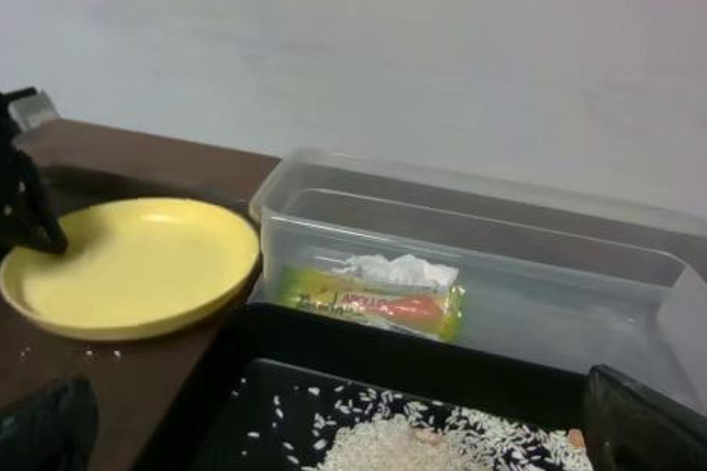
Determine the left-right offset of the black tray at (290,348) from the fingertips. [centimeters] From here, 2.6 centimetres to the left.
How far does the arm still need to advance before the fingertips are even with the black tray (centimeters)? 18.9 centimetres along the approach axis.
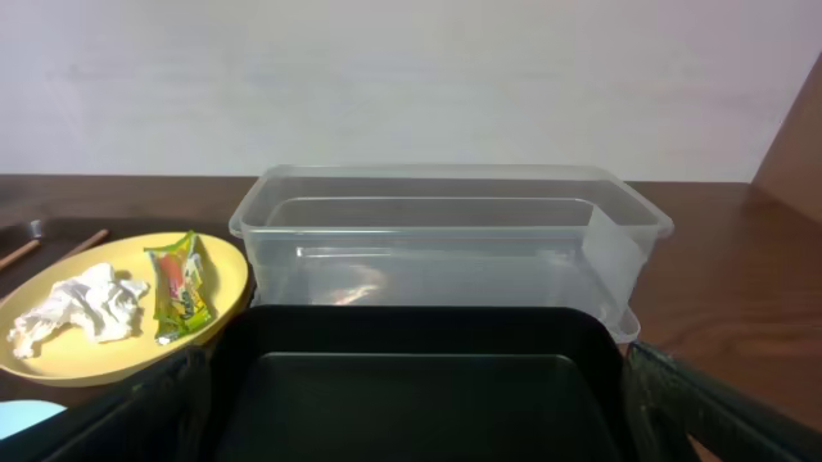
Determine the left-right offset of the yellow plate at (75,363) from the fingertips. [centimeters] From here, 24.3 centimetres to the left.
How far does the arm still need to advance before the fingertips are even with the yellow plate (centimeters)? 15.9 centimetres along the approach axis.
